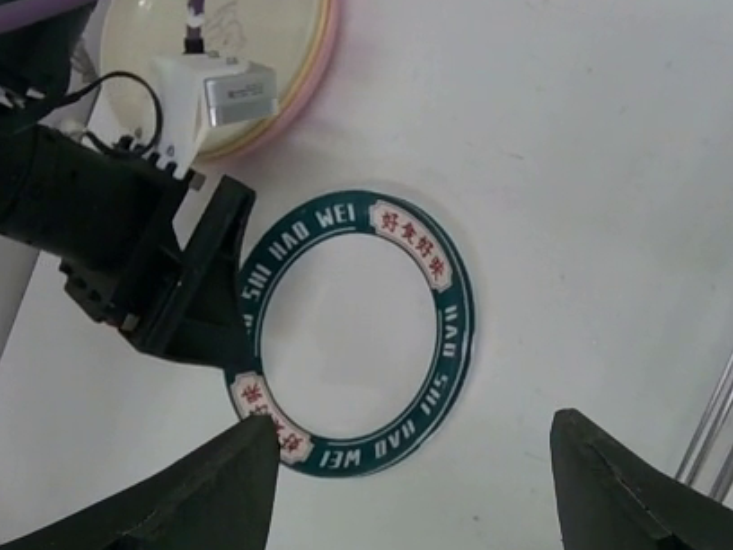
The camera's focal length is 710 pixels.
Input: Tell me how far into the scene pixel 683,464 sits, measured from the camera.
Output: Its depth is about 34 centimeters.
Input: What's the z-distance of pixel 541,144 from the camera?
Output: The camera is 42 centimeters from pixel 541,144.
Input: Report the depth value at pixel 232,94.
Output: Close to 37 centimeters.
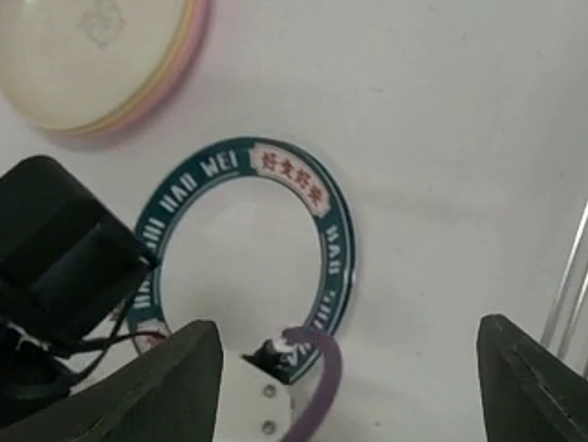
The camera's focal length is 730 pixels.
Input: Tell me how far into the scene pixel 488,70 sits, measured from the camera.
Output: Its depth is about 44 centimeters.
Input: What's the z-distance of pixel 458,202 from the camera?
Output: The camera is 43 centimeters from pixel 458,202.
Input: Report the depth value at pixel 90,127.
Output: Close to 57 centimeters.
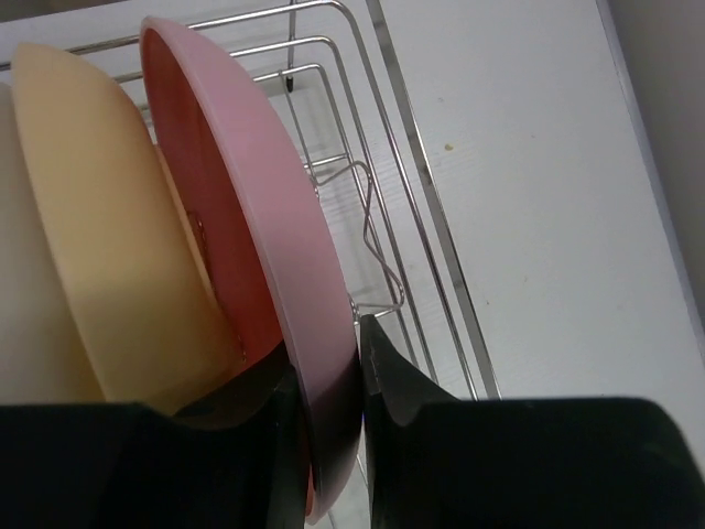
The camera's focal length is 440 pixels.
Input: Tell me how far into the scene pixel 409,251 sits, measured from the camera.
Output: Its depth is about 33 centimeters.
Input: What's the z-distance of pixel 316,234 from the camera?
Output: The camera is 10 centimeters from pixel 316,234.
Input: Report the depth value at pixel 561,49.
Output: Close to 35 centimeters.
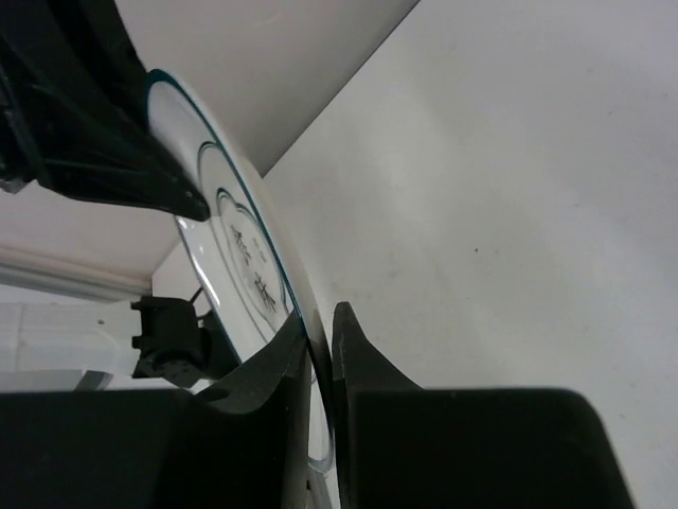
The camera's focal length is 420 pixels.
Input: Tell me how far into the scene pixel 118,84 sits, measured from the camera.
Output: Its depth is about 20 centimeters.
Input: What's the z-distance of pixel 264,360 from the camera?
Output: The camera is 9 centimeters from pixel 264,360.
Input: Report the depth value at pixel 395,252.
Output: Close to 42 centimeters.
